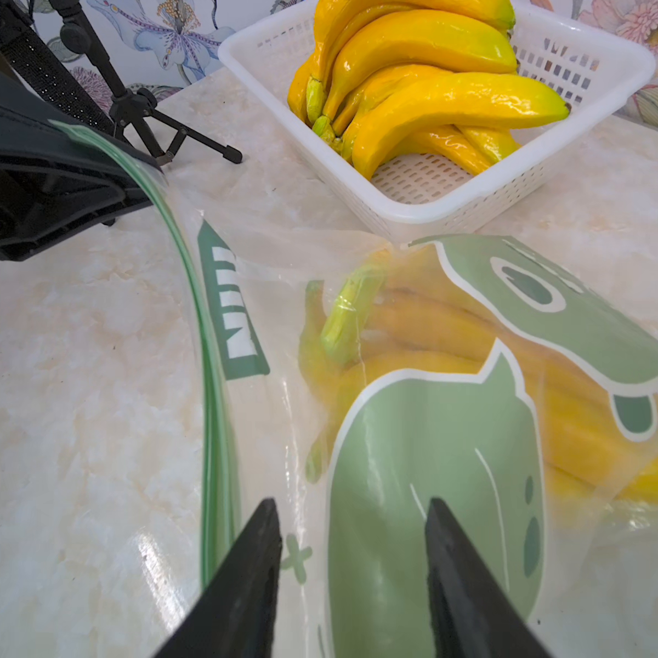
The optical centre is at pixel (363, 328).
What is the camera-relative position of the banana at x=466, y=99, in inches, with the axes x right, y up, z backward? 3.3, 6.1, -11.2
